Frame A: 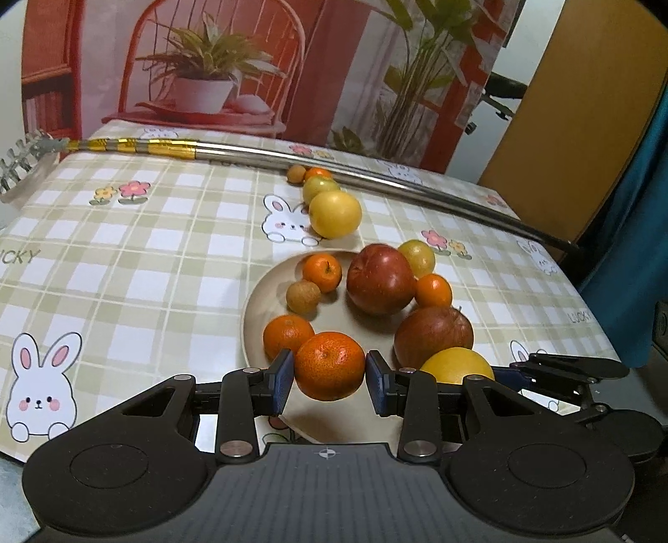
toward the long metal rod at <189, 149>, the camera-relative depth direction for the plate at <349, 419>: farther
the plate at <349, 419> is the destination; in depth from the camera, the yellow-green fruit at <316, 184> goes closer
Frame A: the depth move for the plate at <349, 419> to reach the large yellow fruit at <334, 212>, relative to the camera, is farther
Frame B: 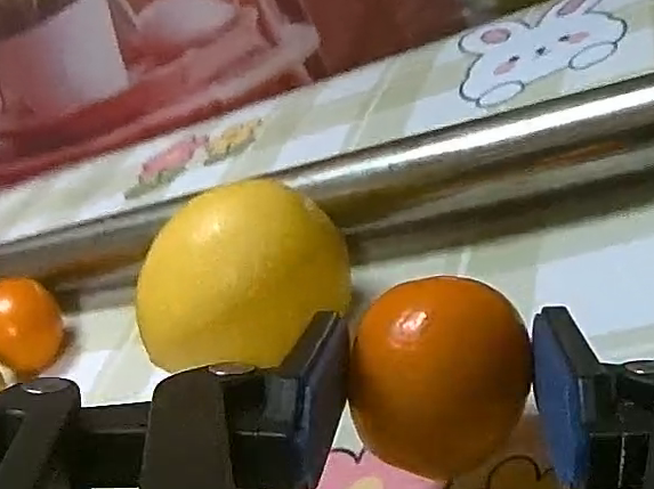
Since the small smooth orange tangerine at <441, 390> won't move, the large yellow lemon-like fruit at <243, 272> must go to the right in the image to meet it.
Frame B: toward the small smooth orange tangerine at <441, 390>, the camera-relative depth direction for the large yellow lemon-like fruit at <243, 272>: closer
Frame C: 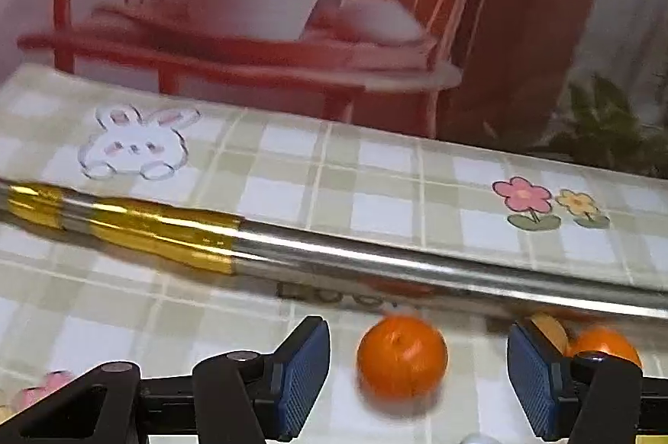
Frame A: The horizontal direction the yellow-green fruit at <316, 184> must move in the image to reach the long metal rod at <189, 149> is left.
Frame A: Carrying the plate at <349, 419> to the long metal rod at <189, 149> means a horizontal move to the left in the frame.
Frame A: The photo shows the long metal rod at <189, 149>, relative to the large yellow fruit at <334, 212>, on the left.
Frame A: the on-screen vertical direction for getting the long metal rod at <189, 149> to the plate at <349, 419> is down
